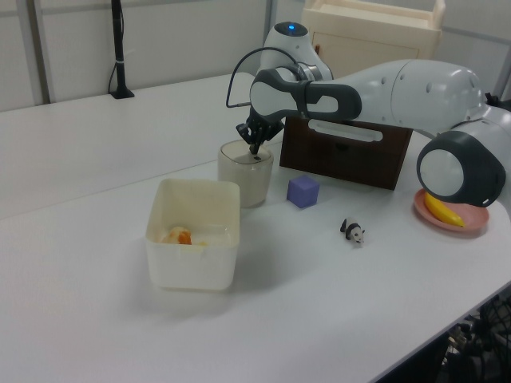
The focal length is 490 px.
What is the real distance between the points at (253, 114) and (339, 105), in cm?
34.8
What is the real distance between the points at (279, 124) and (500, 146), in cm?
61.0
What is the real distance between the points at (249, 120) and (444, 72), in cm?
52.5
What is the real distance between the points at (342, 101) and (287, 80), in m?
0.14
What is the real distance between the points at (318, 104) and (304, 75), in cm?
12.5
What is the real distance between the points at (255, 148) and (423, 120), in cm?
54.4
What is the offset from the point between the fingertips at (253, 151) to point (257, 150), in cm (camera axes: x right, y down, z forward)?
1.0, -0.1, -1.4
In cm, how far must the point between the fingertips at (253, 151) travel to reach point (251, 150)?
1.7
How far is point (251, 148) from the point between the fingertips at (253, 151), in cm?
2.4
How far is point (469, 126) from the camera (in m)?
0.69
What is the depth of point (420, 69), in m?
0.74
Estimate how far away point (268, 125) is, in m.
1.17
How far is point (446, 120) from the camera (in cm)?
71.8
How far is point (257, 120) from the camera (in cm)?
112.5
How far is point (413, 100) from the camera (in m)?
0.73
